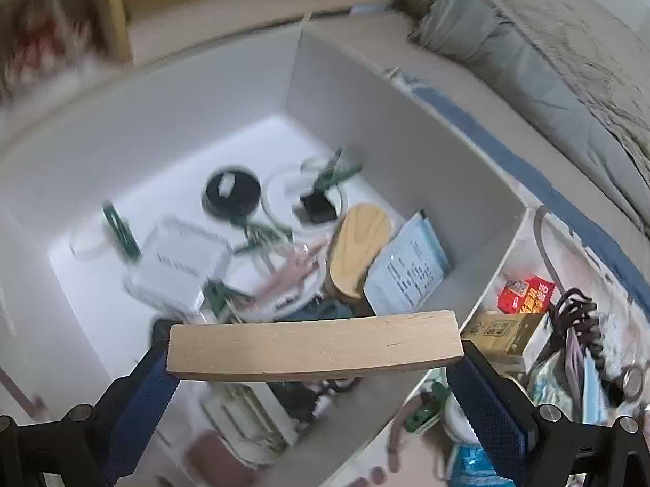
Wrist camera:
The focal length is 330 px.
After exchanging the positions of the wooden block at pixel (x=326, y=349) and the red packet at pixel (x=521, y=297), would the camera see the red packet at pixel (x=521, y=297) as the nearer of the two? Answer in JSON.
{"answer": "yes"}
Tapping the red packet at pixel (x=521, y=297) on its right edge sends it which way, away from the centre or toward the centre of the image? Answer in JSON.
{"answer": "toward the centre"}
Would the red packet at pixel (x=521, y=297) need a longer hook than the wooden block at pixel (x=326, y=349) to pull it in to the camera? Answer in JSON.
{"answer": "yes"}
If the image is turned a quarter turn clockwise, does the wooden block at pixel (x=326, y=349) end up higher or lower than the red packet at pixel (x=521, y=297)? Answer in JSON.
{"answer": "higher"}
